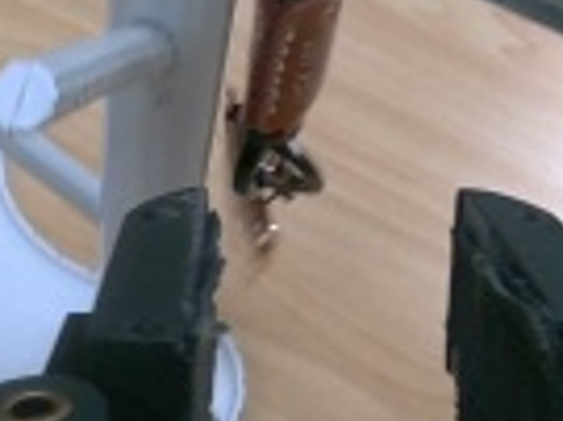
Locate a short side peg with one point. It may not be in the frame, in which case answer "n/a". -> column 72, row 81
